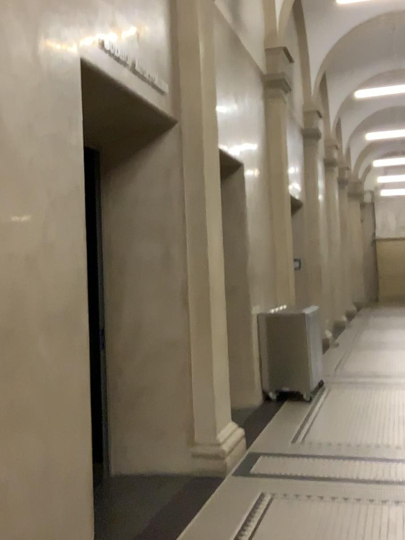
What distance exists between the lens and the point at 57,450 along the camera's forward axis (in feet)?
11.2

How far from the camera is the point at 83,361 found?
12.3 feet

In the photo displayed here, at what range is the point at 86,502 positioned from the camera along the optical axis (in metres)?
3.73

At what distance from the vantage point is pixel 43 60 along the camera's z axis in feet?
11.1

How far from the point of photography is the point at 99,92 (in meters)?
4.39

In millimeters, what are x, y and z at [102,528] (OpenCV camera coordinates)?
(-585, 1510, 4230)

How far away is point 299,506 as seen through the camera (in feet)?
15.1

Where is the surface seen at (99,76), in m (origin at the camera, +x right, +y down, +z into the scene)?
(-0.62, -1.16, 4.13)

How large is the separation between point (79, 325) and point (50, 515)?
93 centimetres

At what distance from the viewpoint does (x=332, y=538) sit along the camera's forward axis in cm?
408

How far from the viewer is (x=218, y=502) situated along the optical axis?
4735 millimetres

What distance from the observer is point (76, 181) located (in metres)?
3.72

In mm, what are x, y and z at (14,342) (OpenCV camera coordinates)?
(-817, 313, 3057)
